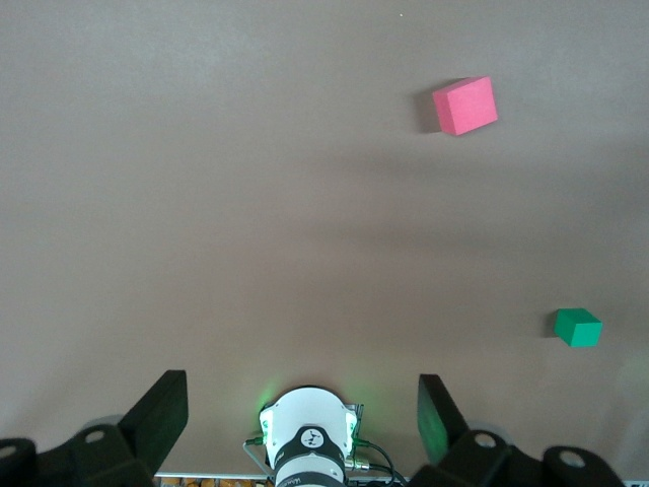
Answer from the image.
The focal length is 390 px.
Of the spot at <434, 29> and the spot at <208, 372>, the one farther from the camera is the spot at <208, 372>.
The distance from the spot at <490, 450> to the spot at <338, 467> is 25in.
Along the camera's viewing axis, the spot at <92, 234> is 24in out.
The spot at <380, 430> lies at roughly 31in from the camera.
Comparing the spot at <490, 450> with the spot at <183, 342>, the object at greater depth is the spot at <183, 342>.
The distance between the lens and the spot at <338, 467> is 25in.
